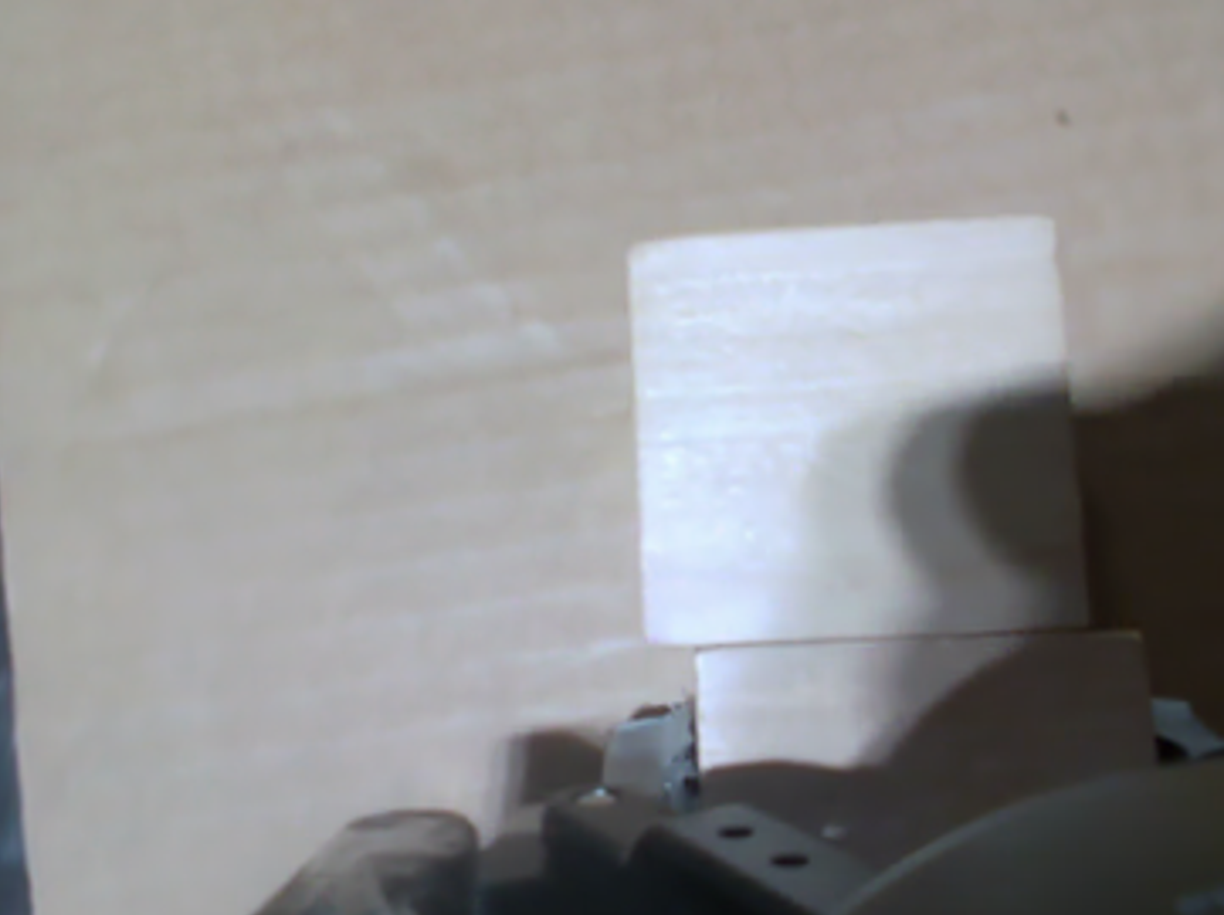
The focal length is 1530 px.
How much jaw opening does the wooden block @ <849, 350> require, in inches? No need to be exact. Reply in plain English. To fit around the wooden block @ <849, 350>, the fingers should spread 2 in.
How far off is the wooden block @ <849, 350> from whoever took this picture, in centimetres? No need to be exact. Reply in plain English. From where the picture was taken, the wooden block @ <849, 350> is about 17 cm away.
